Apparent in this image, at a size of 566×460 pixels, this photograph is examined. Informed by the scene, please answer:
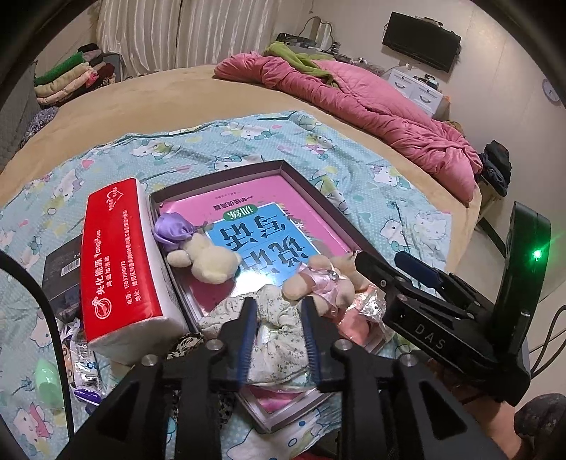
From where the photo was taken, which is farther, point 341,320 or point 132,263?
point 341,320

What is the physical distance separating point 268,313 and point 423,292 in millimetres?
127

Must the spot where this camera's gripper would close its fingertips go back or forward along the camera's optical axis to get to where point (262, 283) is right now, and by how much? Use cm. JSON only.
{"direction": "forward", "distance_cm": 10.6}

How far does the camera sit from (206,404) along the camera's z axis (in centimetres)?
4.9

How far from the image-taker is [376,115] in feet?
1.897

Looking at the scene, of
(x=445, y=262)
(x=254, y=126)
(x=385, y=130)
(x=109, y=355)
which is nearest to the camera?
(x=109, y=355)

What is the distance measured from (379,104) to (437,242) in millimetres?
588

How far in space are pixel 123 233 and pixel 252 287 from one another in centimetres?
14.3

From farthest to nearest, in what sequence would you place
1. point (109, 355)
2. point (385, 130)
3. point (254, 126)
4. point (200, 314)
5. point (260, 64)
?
point (260, 64)
point (385, 130)
point (254, 126)
point (200, 314)
point (109, 355)

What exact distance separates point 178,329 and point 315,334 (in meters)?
0.110

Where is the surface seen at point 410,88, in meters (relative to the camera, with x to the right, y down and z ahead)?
(1.143, -1.395, 1.267)

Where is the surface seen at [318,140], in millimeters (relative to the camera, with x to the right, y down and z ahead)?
(92, -260, 476)

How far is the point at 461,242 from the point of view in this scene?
0.399m

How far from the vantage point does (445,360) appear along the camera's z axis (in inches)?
3.29

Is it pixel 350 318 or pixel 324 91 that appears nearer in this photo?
pixel 350 318

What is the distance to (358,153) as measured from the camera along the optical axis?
0.480 metres

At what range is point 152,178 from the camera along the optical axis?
32.0 cm

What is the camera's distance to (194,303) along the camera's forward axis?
20.7 cm

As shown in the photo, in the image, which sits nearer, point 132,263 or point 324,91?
point 132,263

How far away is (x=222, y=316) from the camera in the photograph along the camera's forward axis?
16.7cm

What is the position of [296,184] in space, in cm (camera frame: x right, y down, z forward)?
(2.6, -10.2, 34.3)

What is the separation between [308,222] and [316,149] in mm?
249

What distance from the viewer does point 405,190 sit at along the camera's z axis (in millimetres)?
425

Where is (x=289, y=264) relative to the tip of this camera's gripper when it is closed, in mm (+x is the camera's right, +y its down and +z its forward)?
(10, -14, 128)

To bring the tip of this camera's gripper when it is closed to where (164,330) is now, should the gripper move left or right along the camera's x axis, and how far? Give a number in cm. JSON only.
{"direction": "left", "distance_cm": 8.2}

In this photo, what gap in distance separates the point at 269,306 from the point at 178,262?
3.84 inches

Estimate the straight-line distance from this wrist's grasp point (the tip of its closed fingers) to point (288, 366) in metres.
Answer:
0.063
